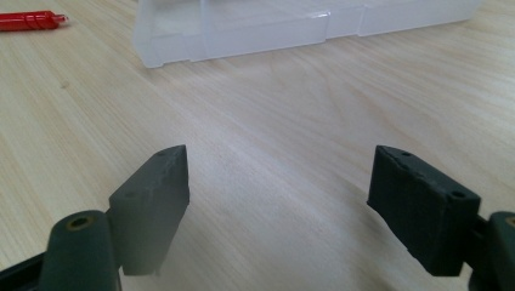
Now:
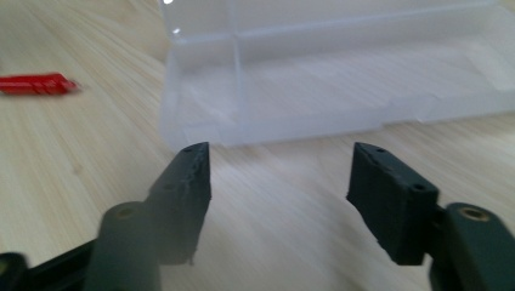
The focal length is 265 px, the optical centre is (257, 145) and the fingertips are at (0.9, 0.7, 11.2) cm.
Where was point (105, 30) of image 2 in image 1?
out of view
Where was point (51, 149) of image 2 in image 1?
[41, 72]
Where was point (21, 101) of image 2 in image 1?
[11, 37]
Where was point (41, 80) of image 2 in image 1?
[33, 15]
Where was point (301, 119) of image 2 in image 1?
[256, 34]
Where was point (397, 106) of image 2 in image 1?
[337, 20]
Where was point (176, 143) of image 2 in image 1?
[149, 57]
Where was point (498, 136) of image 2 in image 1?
[422, 43]
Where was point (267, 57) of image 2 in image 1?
out of view
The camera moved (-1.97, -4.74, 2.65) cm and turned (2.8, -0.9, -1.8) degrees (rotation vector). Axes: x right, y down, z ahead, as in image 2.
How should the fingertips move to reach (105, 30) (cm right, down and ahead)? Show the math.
In image 1: out of view, so can't triangulate
Estimated depth: about 22.2 cm
Right of the camera: about -12.9 cm
Down from the camera: about -9.7 cm
Offset = (right, down, depth) - fingertips = (-12.9, -9.7, 22.2) - (0.9, 0.7, 11.2) = (-13.8, -10.4, 11.0) cm
Between the fingers? no
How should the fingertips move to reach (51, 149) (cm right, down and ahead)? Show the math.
In image 1: (41, 72)
Lens distortion: small
Corrected for the turn = (41, 72) rotated by (-2.8, 0.9, 1.8) degrees = (53, 80)
Shift in y = 80 - 149 = -69 px
Pixels from centre = 80 - 145 = -65 px
Depth = (focal length * move down - pixels from centre * move ahead) / shift = (265 * (-4.74) - (-65) * 2.65) / (-69) = (-1256.1 - (-172.25)) / (-69) = -1083.85 / (-69) = 15.7 cm
Right of the camera = (x - centre x) * depth / focal length = (51 - 257) * 15.7 / 265 = -12.2 cm
Down from the camera = (y - centre y) * depth / focal length = (149 - 145) * 15.7 / 265 = 0.2 cm
Offset = (right, down, depth) - fingertips = (-12.2, 0.2, 15.7) - (0.9, 0.7, 11.2) = (-13.1, -0.5, 4.5) cm
Between the fingers? no
